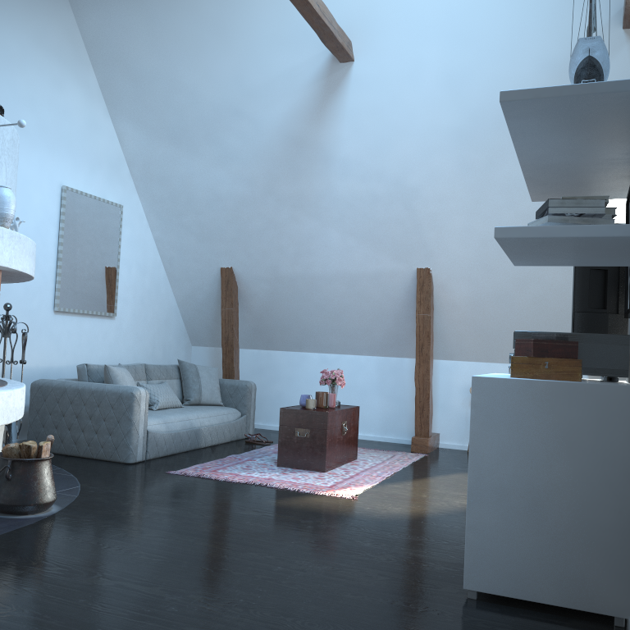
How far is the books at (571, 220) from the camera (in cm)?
248.9
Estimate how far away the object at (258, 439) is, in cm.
742.8
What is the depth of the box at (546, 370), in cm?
310.4
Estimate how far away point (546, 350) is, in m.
3.066
